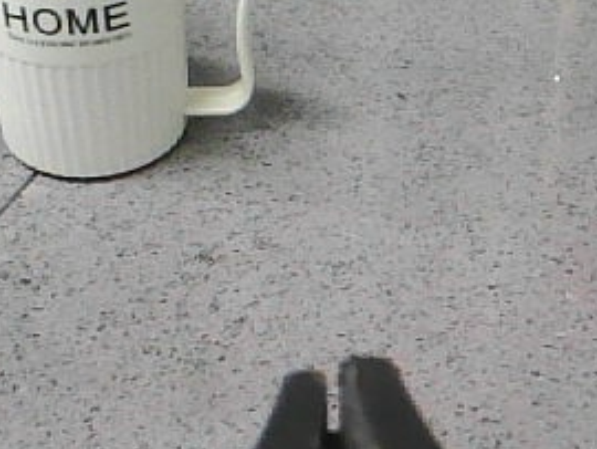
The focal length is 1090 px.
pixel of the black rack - Can't see any black rack.
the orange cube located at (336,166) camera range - Not in the image.
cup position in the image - (89,21)
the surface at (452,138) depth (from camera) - 0.46 metres.
